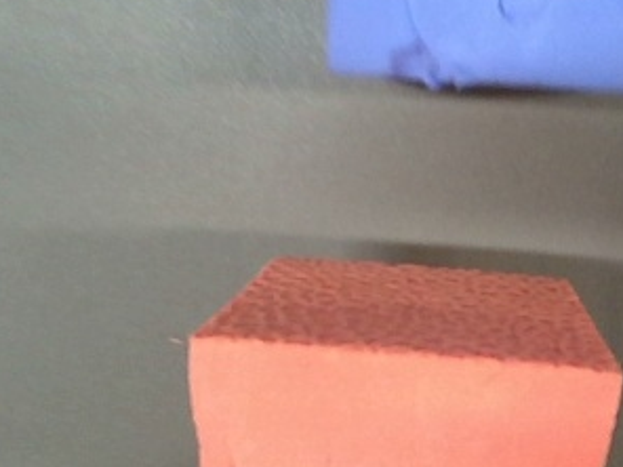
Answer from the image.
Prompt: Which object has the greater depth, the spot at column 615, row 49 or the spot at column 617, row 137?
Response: the spot at column 617, row 137

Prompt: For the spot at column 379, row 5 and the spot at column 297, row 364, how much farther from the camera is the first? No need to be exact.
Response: 4 centimetres

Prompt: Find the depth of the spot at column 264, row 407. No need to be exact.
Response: 11 centimetres

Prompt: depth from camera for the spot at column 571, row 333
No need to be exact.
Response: 12 centimetres

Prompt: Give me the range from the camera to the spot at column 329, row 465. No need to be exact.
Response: 11 centimetres

